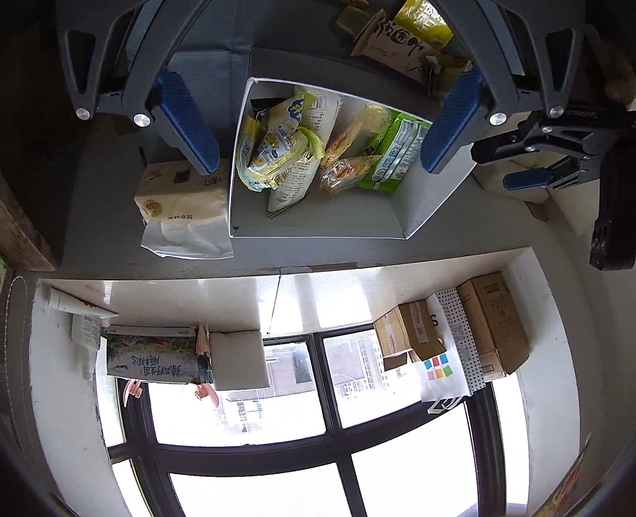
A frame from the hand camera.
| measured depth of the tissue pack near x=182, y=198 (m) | 0.274 |
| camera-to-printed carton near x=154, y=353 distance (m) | 0.490 |
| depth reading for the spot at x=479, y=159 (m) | 0.144 |
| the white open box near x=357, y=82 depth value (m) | 0.196 |
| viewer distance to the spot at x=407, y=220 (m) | 0.399 |
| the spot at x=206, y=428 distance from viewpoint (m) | 0.613 |
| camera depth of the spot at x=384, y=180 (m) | 0.394 |
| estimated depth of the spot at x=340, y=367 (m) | 0.872 |
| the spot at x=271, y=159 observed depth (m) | 0.196 |
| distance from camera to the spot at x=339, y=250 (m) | 0.450 |
